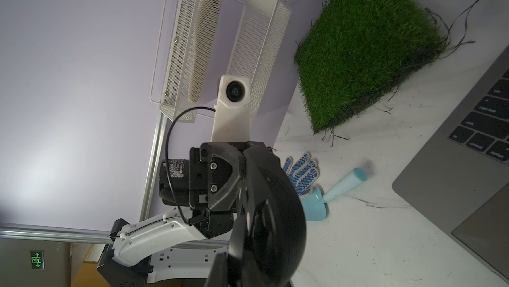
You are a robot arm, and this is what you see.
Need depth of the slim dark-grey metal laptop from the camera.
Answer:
10 in
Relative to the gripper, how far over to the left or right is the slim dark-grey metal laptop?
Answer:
right by 11 in
